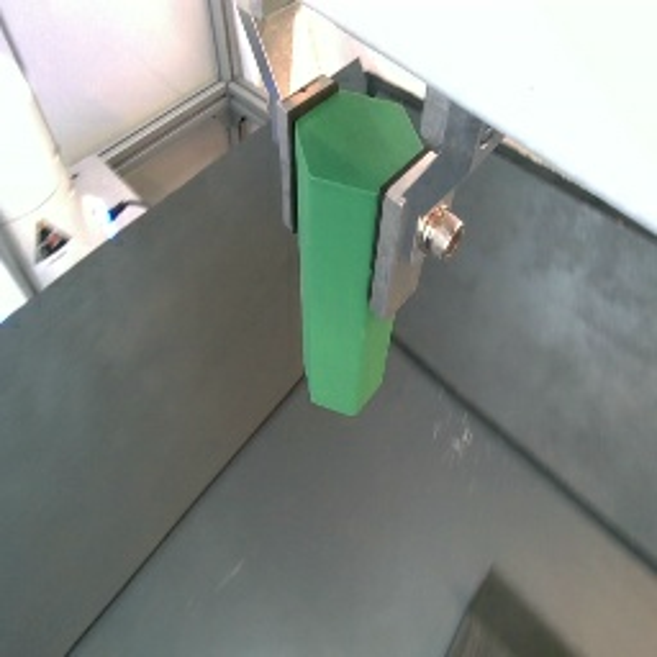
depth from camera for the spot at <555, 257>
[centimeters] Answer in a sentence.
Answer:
The spot at <555, 257> lies at roughly 42.4 centimetres from the camera.
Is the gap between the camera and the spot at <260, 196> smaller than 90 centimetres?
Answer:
Yep
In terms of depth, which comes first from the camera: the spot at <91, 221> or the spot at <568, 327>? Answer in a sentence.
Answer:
Between the spot at <568, 327> and the spot at <91, 221>, the nearer to the camera turns out to be the spot at <568, 327>.
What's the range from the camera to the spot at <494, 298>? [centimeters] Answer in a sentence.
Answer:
The spot at <494, 298> appears at a camera distance of 45.3 centimetres.
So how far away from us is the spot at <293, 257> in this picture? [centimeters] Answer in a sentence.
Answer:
The estimated depth of the spot at <293, 257> from the camera is 47.7 centimetres.
